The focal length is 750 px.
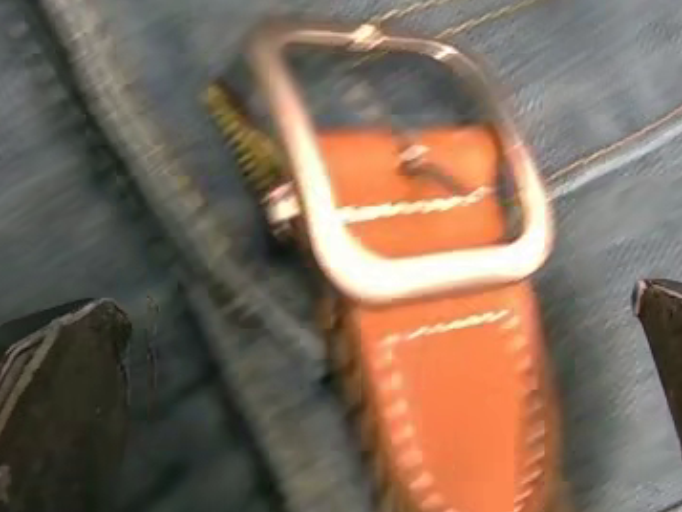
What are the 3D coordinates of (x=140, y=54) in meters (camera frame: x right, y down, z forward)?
(-0.029, -0.029, 0.110)

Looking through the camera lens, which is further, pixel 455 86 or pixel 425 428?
pixel 455 86

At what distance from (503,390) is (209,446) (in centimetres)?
3.9

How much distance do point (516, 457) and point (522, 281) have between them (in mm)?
23

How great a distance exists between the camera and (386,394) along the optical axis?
3.65 inches

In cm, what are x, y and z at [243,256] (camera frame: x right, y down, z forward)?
(-1.3, 0.0, 10.2)

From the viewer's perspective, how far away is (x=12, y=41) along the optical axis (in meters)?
0.11

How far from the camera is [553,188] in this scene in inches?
4.99

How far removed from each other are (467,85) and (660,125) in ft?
0.13

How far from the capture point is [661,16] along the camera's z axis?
142mm

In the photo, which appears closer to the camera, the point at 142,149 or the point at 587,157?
the point at 142,149

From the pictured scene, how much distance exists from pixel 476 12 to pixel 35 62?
0.08 meters

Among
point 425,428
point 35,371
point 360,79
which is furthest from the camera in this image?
point 360,79

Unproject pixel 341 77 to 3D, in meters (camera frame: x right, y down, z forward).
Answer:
(0.000, -0.027, 0.114)

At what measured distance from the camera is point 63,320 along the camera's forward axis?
0.255 ft

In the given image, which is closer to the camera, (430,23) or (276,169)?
(276,169)

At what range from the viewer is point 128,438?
0.316ft

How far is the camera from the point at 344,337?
95 mm

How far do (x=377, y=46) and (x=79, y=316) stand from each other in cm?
6.4

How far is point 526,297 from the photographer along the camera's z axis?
102mm

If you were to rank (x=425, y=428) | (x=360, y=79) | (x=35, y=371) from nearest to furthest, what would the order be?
(x=35, y=371) < (x=425, y=428) < (x=360, y=79)

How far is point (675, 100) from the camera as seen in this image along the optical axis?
13.7 centimetres

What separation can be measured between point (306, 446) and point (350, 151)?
3.8 centimetres
